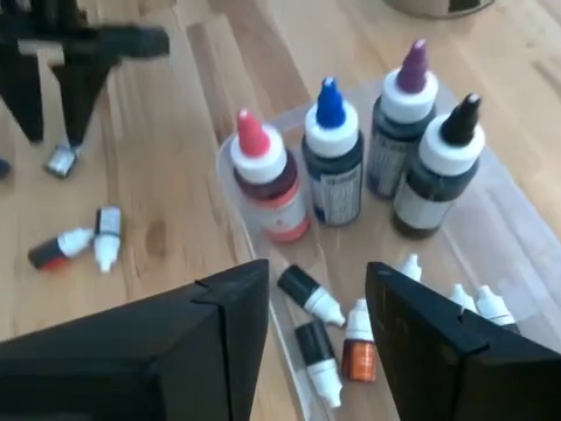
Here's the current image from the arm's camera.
estimated depth of the spot at column 154, row 222 = 29.7 centimeters
distance from camera to the spot at column 307, row 66 = 34.0 centimeters
distance from camera to the spot at column 487, row 249 = 25.0 centimeters
distance from camera to the spot at column 531, row 43 = 31.4 centimeters
range to the spot at column 451, row 25 = 33.5 centimeters
